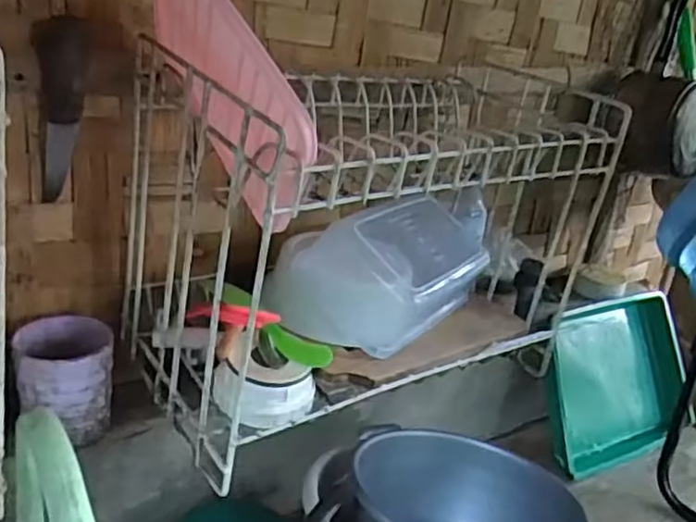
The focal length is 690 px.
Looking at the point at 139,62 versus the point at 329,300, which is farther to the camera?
the point at 329,300

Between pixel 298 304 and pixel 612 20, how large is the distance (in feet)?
2.235

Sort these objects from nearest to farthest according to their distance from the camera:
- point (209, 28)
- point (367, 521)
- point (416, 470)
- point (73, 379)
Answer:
1. point (209, 28)
2. point (73, 379)
3. point (367, 521)
4. point (416, 470)

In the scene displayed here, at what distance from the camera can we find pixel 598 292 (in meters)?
1.134

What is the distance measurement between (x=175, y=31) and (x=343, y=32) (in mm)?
236

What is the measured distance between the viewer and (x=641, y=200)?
4.144 feet

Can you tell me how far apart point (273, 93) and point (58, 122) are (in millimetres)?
230

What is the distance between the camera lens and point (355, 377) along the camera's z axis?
0.637m

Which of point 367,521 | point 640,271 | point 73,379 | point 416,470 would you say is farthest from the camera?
point 640,271

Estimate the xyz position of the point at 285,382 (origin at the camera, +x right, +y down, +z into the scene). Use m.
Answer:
(-0.053, 0.103, 0.590)

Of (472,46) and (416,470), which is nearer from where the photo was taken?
(416,470)

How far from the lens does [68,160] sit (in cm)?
63.1

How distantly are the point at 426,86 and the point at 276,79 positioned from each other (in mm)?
361

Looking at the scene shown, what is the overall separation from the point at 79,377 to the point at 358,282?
26.5 cm

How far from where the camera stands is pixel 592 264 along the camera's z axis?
3.802 feet

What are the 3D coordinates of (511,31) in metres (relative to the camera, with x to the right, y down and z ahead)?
(0.215, -0.301, 0.912)

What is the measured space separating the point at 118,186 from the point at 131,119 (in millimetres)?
68

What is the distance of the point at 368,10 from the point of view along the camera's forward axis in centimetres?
76.9

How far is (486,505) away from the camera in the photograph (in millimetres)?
778

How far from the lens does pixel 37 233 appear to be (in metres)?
0.647

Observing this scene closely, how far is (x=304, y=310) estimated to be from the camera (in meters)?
0.694

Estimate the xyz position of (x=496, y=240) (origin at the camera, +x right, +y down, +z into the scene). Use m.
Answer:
(0.221, -0.031, 1.032)

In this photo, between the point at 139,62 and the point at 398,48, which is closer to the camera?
the point at 139,62
